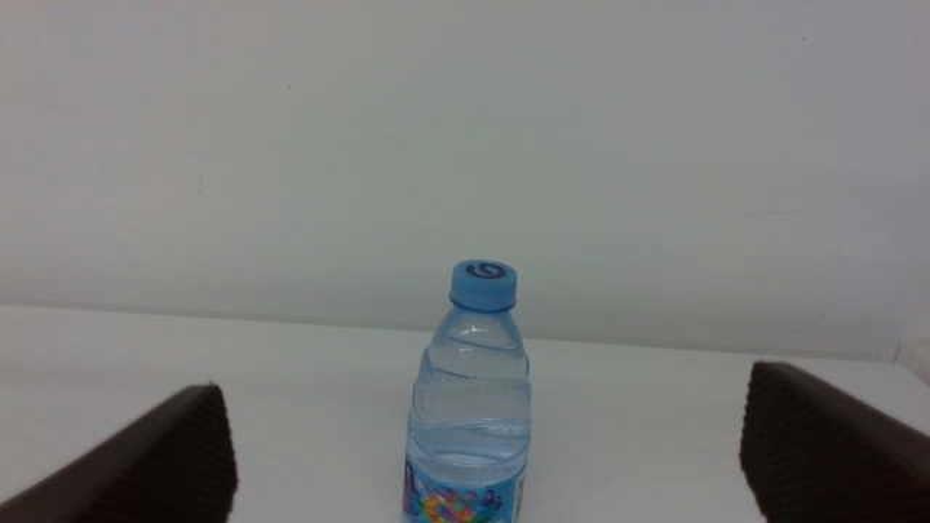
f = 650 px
What's the forward offset of the bottle at column 470, row 404 from the fingertips along the tool axis? 20.0 cm
sideways move needed to align with the bottle at column 470, row 404? 0.3 cm left
